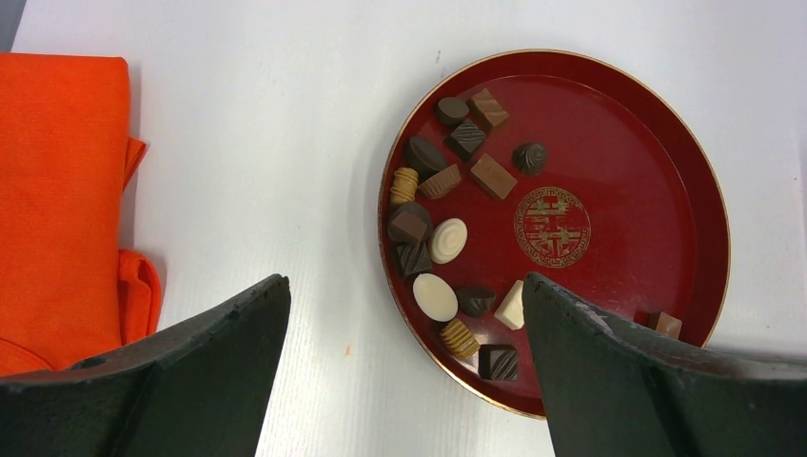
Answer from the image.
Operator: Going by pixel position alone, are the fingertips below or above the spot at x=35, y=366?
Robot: above
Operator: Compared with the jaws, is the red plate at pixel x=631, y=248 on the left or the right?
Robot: right
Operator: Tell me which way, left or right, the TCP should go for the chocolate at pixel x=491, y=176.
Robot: right
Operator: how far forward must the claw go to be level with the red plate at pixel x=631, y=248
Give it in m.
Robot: 0.134 metres
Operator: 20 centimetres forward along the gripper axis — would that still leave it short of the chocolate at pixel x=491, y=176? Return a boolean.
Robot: false
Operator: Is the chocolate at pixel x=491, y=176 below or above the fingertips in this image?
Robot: above
